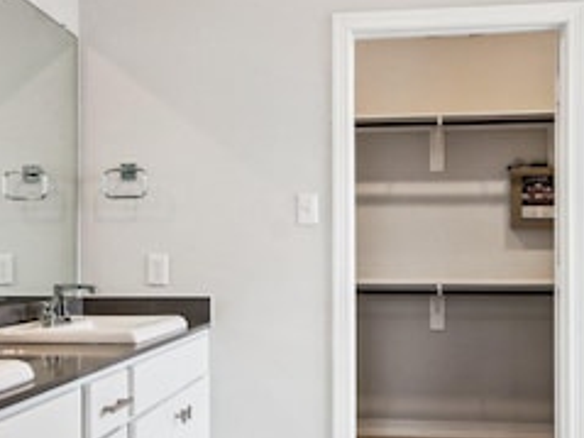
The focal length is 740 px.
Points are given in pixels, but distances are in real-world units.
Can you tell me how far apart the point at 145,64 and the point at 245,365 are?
118cm

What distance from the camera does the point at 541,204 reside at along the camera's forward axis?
162 inches

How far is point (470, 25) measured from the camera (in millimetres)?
2639

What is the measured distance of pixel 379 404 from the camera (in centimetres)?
432

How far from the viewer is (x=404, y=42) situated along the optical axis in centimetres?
433

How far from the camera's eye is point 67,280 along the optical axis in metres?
2.71

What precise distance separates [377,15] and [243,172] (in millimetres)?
732

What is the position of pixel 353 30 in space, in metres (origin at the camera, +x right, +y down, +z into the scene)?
(0.22, -0.67, 2.70)

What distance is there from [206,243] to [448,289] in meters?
1.88

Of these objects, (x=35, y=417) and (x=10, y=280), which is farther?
(x=10, y=280)

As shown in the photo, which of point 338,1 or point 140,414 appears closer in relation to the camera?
point 140,414

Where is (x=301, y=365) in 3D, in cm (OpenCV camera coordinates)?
(4, 54, 267)

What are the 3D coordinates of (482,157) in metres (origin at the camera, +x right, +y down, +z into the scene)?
(1.10, -0.34, 4.30)

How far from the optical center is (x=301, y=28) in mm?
2735

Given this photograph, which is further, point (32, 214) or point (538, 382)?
point (538, 382)

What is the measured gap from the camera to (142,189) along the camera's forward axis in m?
2.79

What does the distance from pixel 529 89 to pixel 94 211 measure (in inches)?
105

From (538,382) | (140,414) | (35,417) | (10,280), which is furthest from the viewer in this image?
(538,382)

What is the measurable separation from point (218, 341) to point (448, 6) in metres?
1.45

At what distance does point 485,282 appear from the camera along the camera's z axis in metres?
4.17

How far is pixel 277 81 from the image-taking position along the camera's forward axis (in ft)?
8.97

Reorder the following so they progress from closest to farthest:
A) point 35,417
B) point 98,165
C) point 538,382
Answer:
point 35,417 < point 98,165 < point 538,382

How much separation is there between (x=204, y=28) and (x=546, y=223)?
2374 millimetres
